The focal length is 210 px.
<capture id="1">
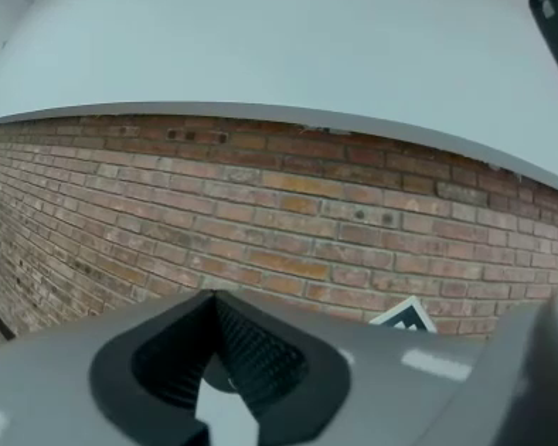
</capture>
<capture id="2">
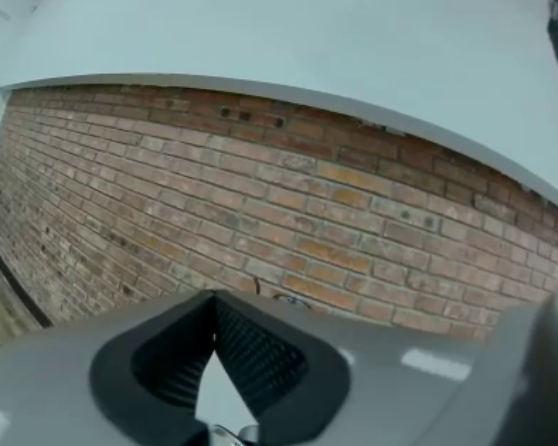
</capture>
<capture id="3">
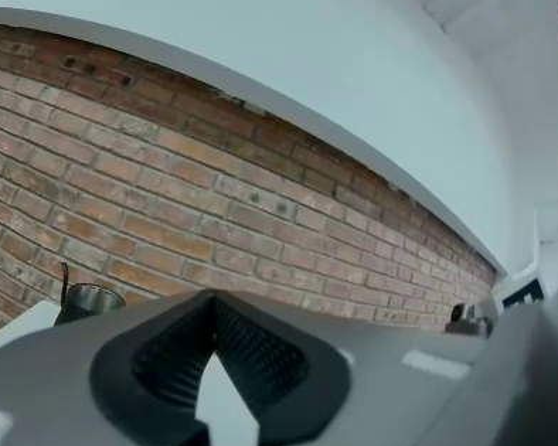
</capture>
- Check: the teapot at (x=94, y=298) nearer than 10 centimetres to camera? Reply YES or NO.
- NO
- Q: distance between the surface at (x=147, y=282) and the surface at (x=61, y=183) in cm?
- I'd say 32.8 centimetres.
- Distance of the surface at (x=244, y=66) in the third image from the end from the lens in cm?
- I'd say 49.7 centimetres.
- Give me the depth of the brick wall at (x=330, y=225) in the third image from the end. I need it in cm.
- I'd say 62.9 centimetres.
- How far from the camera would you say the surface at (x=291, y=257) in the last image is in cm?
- Approximately 62.4 centimetres.
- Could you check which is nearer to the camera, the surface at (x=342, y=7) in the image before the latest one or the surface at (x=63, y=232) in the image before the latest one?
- The surface at (x=342, y=7) in the image before the latest one is closer to the camera.
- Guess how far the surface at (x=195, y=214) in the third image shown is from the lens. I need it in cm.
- That's 49.4 centimetres.
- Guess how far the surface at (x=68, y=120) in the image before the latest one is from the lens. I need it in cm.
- 68.1 centimetres, roughly.
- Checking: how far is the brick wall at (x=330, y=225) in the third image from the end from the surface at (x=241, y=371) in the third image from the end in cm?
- roughly 56.3 centimetres
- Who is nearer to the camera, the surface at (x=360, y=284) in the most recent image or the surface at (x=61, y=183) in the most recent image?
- The surface at (x=61, y=183) in the most recent image, by the look of it.
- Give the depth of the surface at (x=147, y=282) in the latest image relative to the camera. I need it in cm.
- Approximately 44.7 centimetres.
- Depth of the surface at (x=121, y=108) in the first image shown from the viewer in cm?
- 53.7 centimetres.
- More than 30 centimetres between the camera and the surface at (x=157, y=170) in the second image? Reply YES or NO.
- YES
